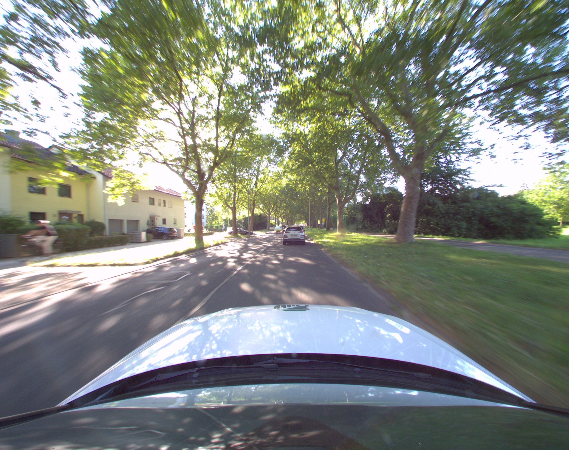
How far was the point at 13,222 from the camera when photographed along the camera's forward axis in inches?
509

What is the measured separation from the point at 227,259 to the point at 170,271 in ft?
9.07

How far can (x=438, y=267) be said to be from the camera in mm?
6007

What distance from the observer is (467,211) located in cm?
1924

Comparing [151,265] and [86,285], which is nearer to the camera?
[86,285]

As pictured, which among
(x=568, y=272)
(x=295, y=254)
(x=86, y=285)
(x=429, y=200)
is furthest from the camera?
(x=429, y=200)

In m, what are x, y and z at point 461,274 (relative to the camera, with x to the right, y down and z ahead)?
(4.12, 1.18, 5.06)

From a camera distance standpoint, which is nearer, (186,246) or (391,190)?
(186,246)

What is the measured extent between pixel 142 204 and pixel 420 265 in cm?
3156

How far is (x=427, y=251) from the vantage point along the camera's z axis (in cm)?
849

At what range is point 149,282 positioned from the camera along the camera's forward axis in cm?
597

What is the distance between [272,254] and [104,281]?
272 inches

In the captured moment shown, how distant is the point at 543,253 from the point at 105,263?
16.7m

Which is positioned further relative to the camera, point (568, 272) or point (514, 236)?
point (514, 236)

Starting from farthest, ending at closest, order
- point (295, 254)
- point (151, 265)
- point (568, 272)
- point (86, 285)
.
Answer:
point (295, 254), point (151, 265), point (86, 285), point (568, 272)

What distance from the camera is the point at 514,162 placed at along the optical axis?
1277cm

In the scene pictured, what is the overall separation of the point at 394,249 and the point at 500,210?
1504cm

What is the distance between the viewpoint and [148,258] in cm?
942

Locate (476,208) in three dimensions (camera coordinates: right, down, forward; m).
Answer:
(16.67, -1.31, 18.84)

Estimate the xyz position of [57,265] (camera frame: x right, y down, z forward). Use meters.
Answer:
(-9.34, 1.65, 8.60)

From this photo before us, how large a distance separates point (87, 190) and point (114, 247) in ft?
32.3

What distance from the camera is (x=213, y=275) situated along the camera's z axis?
262 inches

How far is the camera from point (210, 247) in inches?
613
